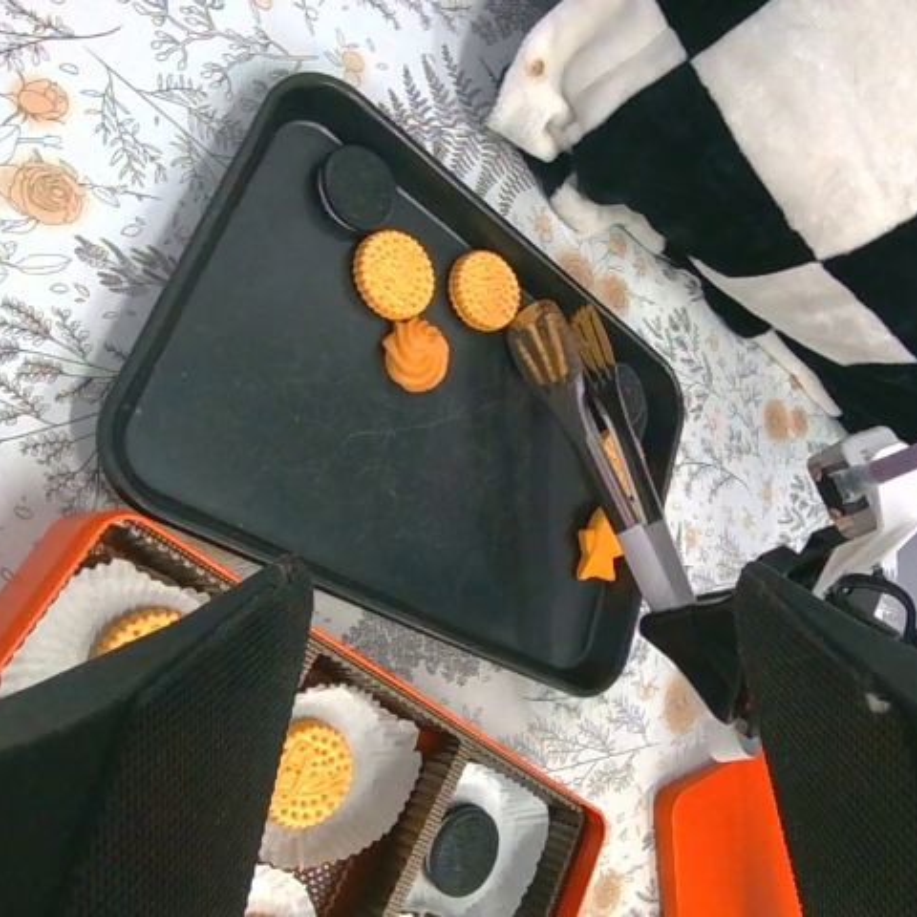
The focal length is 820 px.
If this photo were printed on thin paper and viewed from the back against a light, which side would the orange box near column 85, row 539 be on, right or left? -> right
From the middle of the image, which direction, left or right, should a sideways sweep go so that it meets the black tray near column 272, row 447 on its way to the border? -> left
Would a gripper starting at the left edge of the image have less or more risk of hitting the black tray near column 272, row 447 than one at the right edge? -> more
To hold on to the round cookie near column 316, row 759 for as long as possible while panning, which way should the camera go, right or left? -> left
